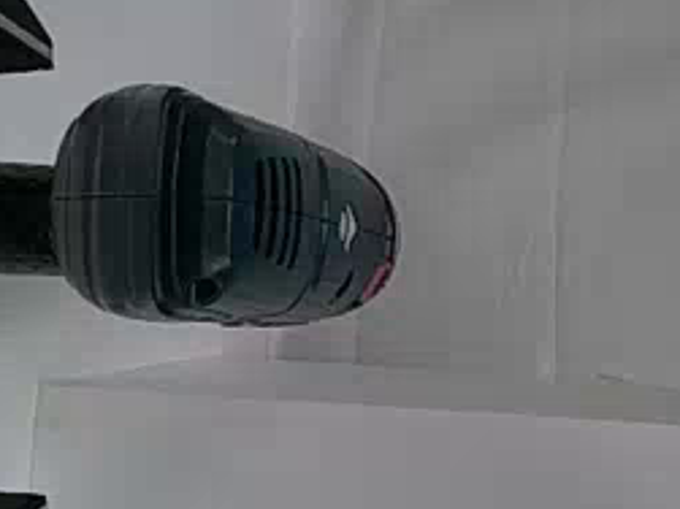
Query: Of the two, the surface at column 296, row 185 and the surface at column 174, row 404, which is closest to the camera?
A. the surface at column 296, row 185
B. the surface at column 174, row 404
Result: A
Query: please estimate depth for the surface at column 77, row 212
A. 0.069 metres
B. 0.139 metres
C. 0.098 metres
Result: C
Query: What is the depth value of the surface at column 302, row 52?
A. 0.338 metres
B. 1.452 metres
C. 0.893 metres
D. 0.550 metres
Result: C
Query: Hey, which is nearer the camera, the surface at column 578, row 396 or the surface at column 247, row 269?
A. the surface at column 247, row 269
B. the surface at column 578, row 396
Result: A
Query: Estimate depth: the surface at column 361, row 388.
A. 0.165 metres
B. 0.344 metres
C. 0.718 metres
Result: B
